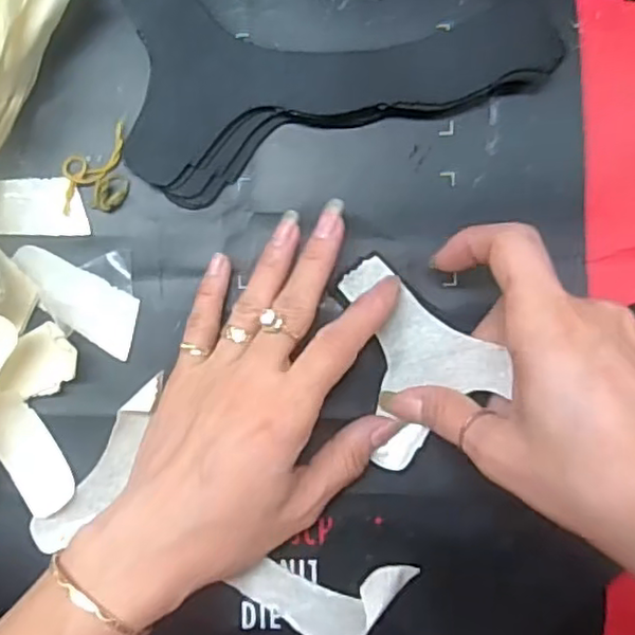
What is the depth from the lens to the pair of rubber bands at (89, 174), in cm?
32.5
